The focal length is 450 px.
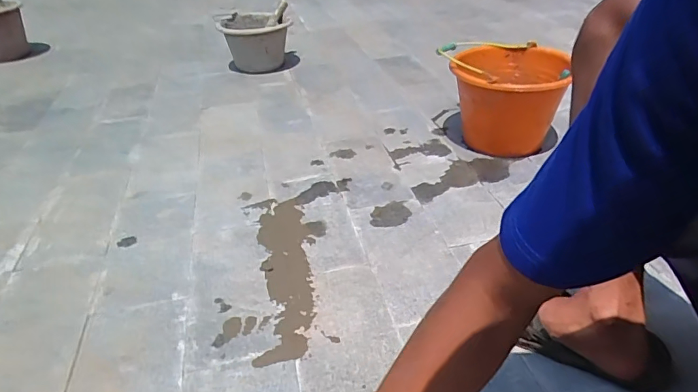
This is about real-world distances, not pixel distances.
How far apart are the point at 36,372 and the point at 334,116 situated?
0.893m

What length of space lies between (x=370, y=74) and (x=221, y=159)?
0.687 meters

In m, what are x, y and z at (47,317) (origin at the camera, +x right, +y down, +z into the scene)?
(-0.475, 0.192, 0.708)

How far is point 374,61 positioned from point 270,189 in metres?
0.893

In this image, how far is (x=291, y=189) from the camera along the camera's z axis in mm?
979

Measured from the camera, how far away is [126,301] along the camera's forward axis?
0.729m

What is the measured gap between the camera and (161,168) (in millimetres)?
1068

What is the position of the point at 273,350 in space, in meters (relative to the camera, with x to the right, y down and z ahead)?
(-0.108, 0.220, 0.641)

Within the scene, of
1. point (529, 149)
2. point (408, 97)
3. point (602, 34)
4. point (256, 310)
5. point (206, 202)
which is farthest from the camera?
point (408, 97)

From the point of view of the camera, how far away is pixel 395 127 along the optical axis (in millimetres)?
1220

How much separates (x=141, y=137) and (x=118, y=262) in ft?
1.747

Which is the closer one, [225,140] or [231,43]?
[225,140]

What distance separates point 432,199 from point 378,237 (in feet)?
0.549

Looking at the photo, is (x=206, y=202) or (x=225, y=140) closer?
(x=206, y=202)

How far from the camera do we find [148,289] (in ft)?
2.467

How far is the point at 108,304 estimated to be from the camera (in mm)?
725

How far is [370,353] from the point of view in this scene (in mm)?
633

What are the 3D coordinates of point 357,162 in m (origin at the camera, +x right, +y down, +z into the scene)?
(0.019, -0.080, 1.070)

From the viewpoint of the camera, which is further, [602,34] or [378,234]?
[378,234]

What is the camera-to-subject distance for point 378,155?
1097mm

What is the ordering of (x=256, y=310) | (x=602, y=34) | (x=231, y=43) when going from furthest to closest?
(x=231, y=43)
(x=256, y=310)
(x=602, y=34)

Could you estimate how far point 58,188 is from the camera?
1.032 m

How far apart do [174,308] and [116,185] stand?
43.8 cm
